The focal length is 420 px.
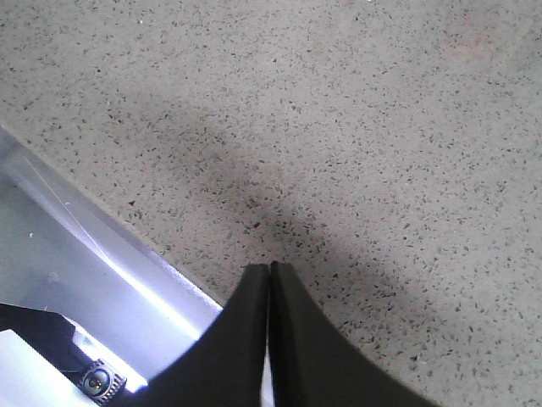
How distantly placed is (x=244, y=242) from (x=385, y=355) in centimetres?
8.9

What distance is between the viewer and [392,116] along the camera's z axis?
0.266m

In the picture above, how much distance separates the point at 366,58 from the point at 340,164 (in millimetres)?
86

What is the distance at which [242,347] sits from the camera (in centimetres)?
7.3

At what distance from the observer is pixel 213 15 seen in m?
0.285

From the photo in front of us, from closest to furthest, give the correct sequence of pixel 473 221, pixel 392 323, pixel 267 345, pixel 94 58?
pixel 267 345 → pixel 392 323 → pixel 473 221 → pixel 94 58

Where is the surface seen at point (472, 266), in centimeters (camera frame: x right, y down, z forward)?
(11.0, 3.9, 22.7)

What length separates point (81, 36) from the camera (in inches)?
10.52

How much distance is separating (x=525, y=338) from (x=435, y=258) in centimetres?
5.7

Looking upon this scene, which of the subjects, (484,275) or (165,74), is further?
(165,74)

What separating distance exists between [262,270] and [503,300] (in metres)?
0.173

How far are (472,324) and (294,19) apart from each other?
0.220m

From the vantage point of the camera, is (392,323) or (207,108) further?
(207,108)

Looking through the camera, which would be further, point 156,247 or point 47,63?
point 47,63

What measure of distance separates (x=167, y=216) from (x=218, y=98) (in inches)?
3.24

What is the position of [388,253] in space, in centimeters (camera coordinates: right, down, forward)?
(6.5, 3.3, 22.6)

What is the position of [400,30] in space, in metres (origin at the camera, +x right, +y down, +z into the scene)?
(0.093, -0.115, 0.297)

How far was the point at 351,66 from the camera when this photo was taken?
27.9cm

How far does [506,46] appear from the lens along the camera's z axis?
30.1 centimetres

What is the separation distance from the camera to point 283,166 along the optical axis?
0.243 meters

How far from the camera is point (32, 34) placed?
26.4cm

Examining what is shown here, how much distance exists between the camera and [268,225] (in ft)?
0.745

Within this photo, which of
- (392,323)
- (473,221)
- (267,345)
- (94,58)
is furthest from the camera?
(94,58)
